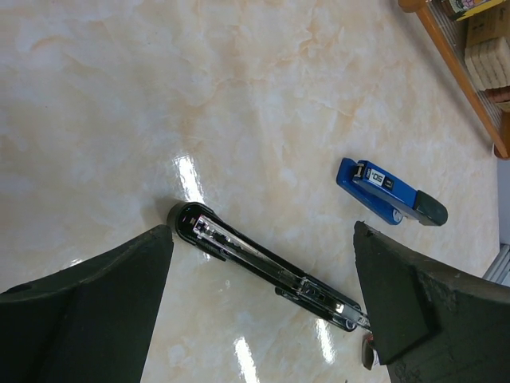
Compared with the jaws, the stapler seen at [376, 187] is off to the right.
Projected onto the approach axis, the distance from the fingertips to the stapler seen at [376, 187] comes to 14 cm.
